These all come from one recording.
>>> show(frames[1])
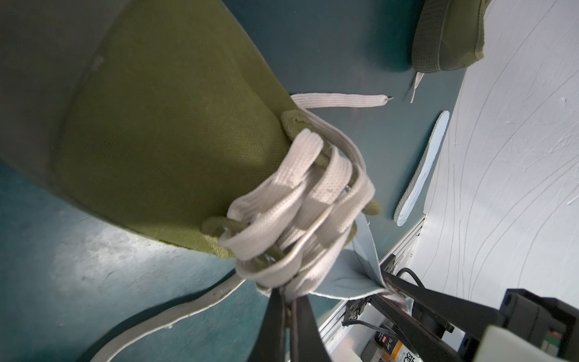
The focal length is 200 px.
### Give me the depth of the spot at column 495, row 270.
55.4 cm.

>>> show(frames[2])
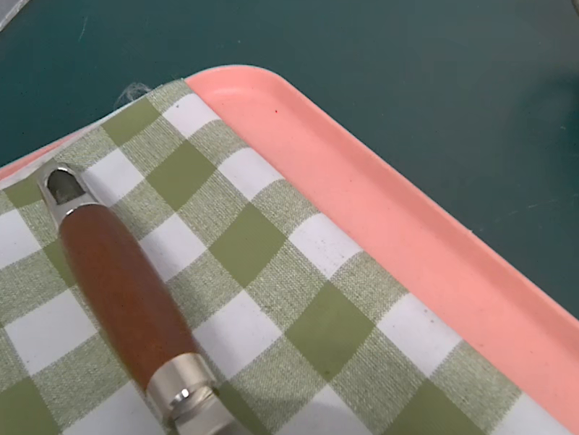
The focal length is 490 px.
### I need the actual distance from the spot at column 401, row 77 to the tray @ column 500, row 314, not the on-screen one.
14.6 cm.

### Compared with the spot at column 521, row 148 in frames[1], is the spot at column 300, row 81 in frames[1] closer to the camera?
Yes.

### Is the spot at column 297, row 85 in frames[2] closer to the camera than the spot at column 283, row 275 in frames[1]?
No.

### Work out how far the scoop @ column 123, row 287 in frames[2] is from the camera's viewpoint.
16.6 cm.

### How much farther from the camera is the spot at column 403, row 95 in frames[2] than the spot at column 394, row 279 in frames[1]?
6.9 cm.

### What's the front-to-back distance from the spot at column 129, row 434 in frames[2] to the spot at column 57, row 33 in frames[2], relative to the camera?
16.5 cm.

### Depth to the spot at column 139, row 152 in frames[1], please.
8.6 cm.

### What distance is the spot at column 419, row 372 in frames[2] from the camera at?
15.5 cm.

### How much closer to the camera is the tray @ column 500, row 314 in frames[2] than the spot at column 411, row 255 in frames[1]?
53.0 cm.

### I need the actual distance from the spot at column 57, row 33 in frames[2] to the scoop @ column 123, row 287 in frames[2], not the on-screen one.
21.8 cm.

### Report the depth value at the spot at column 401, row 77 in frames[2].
27.4 cm.

